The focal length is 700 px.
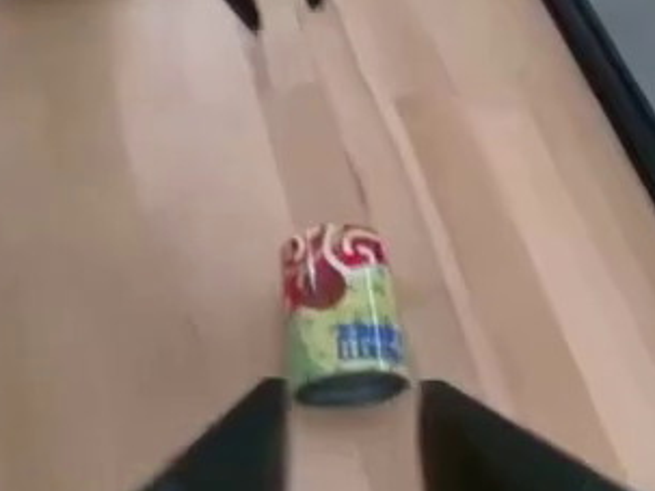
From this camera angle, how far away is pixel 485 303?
43.4 cm

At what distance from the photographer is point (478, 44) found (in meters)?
0.543

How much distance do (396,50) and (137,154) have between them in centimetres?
20.5

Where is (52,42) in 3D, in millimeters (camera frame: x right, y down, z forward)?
(-198, -146, 510)

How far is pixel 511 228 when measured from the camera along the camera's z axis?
463 millimetres

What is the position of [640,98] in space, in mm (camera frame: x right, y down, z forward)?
(217, -101, 509)

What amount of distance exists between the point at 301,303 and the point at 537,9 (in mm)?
338

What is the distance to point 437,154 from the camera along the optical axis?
0.488 metres

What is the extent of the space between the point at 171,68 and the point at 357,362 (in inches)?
10.84

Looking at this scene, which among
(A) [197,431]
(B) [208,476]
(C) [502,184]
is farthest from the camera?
(C) [502,184]

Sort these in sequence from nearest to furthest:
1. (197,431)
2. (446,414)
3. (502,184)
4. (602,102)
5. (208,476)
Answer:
(208,476)
(446,414)
(197,431)
(502,184)
(602,102)

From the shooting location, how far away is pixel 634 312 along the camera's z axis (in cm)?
44.0

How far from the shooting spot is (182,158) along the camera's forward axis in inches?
18.49

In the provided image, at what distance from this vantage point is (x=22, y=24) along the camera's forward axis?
51.6cm

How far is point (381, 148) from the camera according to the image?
0.488 metres

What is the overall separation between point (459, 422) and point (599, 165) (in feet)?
1.462

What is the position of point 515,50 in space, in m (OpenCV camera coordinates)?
(0.138, -0.143, 0.542)

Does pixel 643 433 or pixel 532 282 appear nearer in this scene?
pixel 643 433

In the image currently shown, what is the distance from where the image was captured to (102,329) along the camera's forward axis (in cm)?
40.4

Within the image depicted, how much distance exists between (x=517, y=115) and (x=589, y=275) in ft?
0.424

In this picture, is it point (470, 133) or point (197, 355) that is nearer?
point (197, 355)

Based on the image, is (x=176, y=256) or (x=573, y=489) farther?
(x=176, y=256)

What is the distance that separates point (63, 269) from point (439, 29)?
32.6 centimetres
